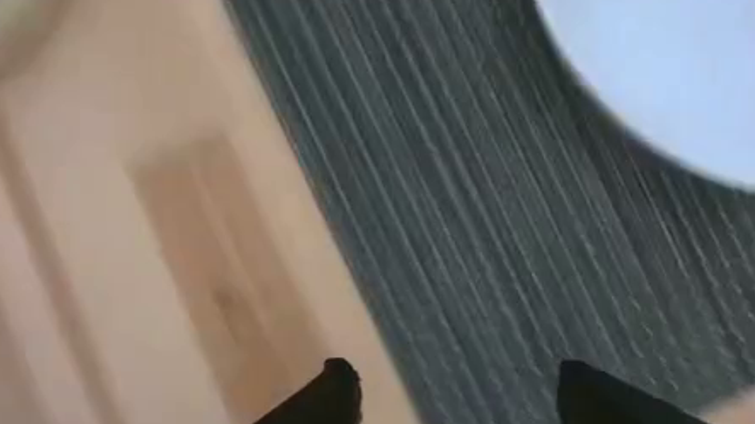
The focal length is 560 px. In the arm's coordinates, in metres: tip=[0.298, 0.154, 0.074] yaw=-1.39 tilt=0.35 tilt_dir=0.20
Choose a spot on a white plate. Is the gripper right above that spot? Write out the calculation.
White plate: at (711, 58)
Going straight down, the gripper lands at: (440, 340)
Gap right in the image ≈ 0.096 m
Gap up in the image ≈ 0.100 m
Image right, in the arm's axes = (cos(yaw), sin(yaw)) = (cos(-1.39), sin(-1.39)) = (0.180, -0.984)
Image up, in the arm's axes = (-sin(yaw), cos(yaw)) = (0.984, 0.180)
Move = gap right * image right + gap up * image up = 0.096 * (0.180, -0.984) + 0.100 * (0.984, 0.180) = (0.116, -0.076) m
Target = tip + move = (0.298, 0.154) + (0.116, -0.076) = (0.414, 0.078) m
Length of the move = sqrt(0.116^2 + (-0.076)^2) = 0.139 m
Lined up (within 0.02 m)? 0.139 >= 0.02, so no
